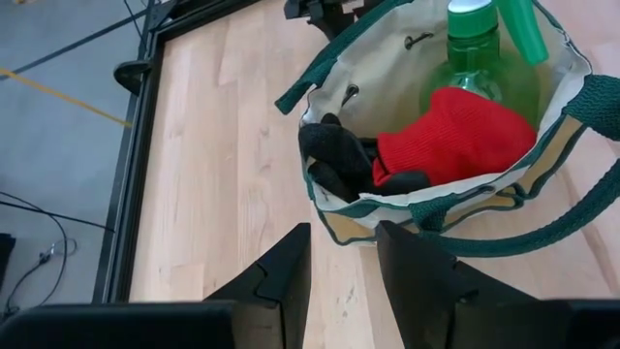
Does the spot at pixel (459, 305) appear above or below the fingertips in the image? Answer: In the image, the spot at pixel (459, 305) is below the fingertips.
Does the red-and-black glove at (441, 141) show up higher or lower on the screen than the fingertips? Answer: The red-and-black glove at (441, 141) is higher in the image.
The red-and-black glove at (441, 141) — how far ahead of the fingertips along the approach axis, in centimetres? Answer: The red-and-black glove at (441, 141) is 9.7 centimetres ahead.
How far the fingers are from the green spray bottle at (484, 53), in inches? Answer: roughly 7.1 inches
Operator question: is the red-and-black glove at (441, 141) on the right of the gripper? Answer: Yes
